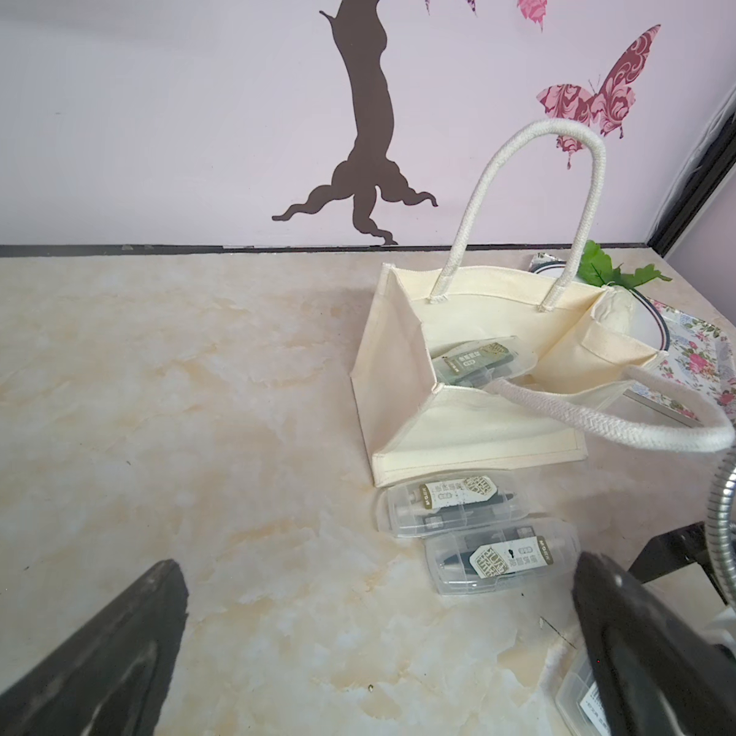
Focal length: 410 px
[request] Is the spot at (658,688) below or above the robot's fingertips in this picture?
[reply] below
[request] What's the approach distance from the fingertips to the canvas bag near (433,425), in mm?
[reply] 200 mm
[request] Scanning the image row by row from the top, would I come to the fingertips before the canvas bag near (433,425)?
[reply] no
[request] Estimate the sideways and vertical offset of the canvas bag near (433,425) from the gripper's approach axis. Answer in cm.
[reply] 4.6 cm right, 10.4 cm down
